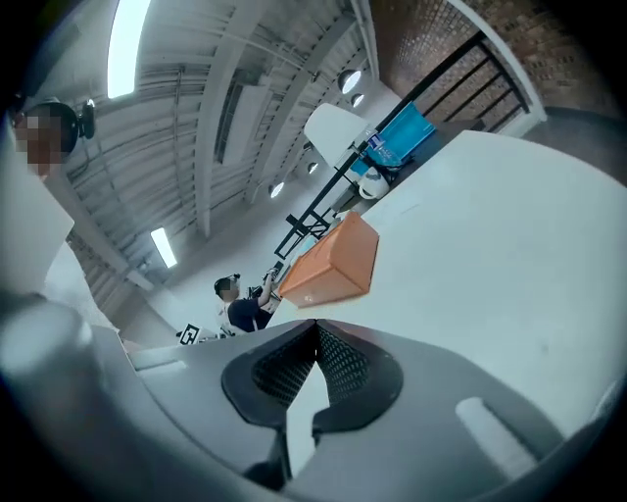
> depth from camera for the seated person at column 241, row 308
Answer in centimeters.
118.9 centimeters
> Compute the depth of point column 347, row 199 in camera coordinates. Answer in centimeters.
102.8 centimeters
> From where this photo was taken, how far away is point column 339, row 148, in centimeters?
48.2 centimeters
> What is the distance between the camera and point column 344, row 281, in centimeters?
20.9 centimeters
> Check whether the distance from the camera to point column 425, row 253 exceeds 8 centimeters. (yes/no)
Yes
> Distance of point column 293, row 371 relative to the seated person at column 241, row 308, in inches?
53.7 inches
